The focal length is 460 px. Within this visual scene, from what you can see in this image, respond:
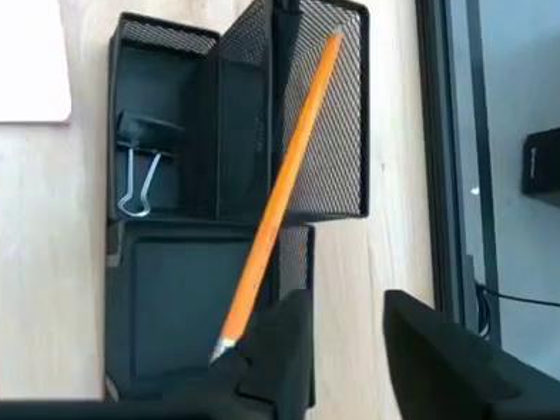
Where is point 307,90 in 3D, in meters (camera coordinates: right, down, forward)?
(0.013, -0.055, 0.215)

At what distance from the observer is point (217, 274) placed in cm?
28.4

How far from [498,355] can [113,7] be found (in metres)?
0.272

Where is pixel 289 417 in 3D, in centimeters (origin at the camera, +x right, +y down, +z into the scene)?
(0.2, 3.3, 7.2)

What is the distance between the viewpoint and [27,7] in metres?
0.246

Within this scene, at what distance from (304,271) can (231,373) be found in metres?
0.200

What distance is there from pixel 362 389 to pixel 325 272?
0.093m

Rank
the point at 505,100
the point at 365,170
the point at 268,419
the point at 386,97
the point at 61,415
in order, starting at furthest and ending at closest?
1. the point at 505,100
2. the point at 386,97
3. the point at 365,170
4. the point at 268,419
5. the point at 61,415

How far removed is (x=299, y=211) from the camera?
22.0 centimetres

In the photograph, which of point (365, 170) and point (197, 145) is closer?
point (365, 170)

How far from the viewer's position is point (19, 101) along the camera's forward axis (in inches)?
9.47

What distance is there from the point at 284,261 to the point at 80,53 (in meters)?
0.163

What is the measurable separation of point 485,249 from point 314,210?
1.513 meters

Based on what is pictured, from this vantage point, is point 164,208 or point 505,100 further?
point 505,100

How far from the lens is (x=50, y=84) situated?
248mm

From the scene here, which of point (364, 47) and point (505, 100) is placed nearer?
point (364, 47)

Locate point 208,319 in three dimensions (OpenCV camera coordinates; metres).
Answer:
(-0.043, 0.067, 0.280)

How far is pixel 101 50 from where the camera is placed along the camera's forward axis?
0.860 feet

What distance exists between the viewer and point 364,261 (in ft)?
1.108

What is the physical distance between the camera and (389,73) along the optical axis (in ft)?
1.182

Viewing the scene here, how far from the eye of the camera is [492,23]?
1647 millimetres

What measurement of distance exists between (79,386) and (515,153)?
5.699 feet

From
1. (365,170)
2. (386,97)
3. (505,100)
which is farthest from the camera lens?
(505,100)
